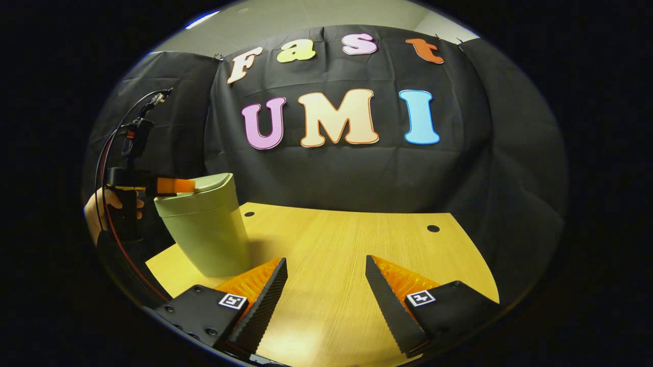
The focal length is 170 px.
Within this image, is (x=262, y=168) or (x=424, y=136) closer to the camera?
(x=424, y=136)

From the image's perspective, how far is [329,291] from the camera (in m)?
0.328

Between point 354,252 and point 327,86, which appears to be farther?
point 327,86

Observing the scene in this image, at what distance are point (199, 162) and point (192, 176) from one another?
0.119 m

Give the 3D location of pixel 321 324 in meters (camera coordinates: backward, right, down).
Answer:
(-0.236, -0.002, 0.275)

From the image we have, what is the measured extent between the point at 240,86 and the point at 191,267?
1.068 m

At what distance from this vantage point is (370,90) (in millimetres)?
577

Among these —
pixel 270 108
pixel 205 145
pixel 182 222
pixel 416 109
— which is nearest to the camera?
pixel 182 222

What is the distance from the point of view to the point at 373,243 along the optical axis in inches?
19.87

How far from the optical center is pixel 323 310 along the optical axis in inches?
10.86

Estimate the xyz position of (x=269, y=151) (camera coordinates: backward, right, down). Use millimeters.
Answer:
(-794, -269, -280)

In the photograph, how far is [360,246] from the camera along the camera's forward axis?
0.493m

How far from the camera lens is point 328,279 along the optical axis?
36.9 cm

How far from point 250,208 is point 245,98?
0.718m

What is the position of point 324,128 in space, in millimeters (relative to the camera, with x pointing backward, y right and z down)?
(-689, 9, -361)

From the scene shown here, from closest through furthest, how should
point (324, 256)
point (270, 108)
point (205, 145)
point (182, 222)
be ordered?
point (182, 222) → point (324, 256) → point (270, 108) → point (205, 145)

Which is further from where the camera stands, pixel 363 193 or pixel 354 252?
pixel 363 193

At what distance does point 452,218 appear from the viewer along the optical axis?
587 millimetres

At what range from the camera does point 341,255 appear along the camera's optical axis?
0.458 m

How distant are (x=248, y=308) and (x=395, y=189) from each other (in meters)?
0.736

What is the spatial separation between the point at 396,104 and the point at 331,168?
44.8 centimetres

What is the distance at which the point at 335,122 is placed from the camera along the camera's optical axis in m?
0.666

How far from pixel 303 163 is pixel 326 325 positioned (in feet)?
2.350
